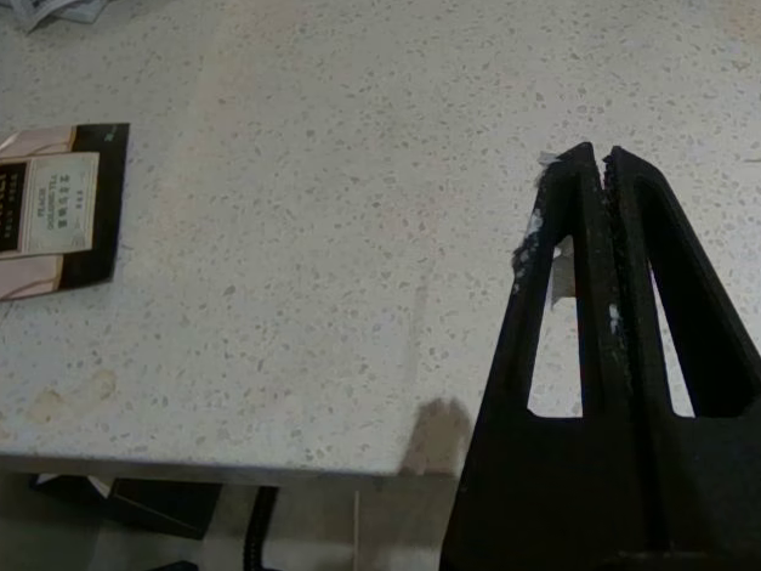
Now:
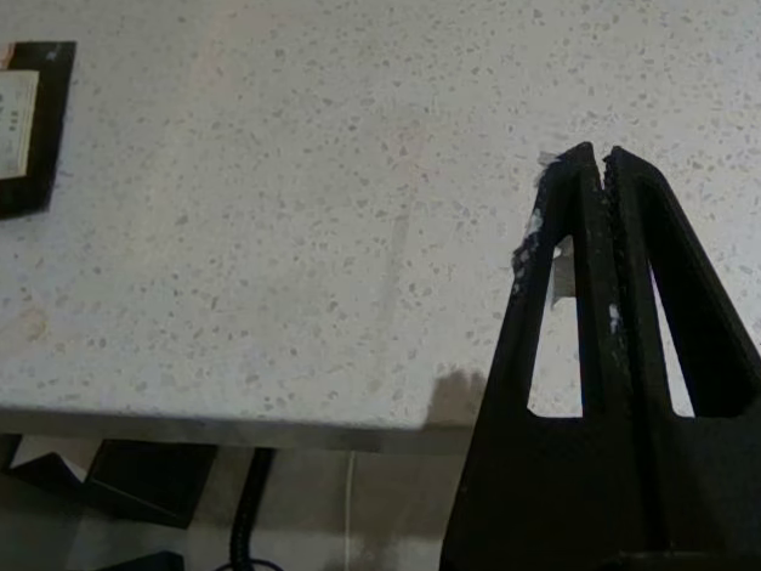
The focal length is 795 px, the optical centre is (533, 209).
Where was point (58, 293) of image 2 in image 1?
[125, 356]
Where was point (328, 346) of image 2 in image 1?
[360, 404]
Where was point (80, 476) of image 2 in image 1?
[104, 492]
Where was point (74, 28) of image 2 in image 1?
[127, 110]
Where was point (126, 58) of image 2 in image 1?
[175, 139]
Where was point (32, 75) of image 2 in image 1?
[93, 157]
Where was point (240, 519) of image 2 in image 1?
[253, 529]
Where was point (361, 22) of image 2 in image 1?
[382, 105]
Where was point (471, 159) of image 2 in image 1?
[481, 234]
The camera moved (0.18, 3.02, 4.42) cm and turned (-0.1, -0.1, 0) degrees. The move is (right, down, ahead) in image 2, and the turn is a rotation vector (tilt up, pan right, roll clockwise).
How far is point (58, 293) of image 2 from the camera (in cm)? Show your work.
Match in image 1: (125, 356)
Lens distortion: small
Without the rotation = (125, 356) rotated by (0.1, 0.1, 0) degrees = (127, 354)
Shift in x = 127 - 58 = 69 px
Pixels from centre = 127 - 533 = -406 px
Depth = (focal length × move right - pixels from centre × move ahead) / shift = (795 × 0.18 - (-406) × 4.42) / 69 = (143.1 - (-1794.52)) / 69 = 1937.62 / 69 = 28.1 cm
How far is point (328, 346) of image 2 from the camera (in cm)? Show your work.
Match in image 1: (360, 404)
Lens distortion: small
Without the rotation = (360, 404) rotated by (0.1, 0.1, 0) degrees = (362, 402)
Shift in y = 402 - 346 = 56 px
Pixels from centre = 402 - 209 = 193 px
Depth = (focal length × move down - pixels from centre × move ahead) / shift = (795 × 3.02 - 193 × 4.42) / 56 = (2400.9 - 853.06) / 56 = 1547.84 / 56 = 27.6 cm
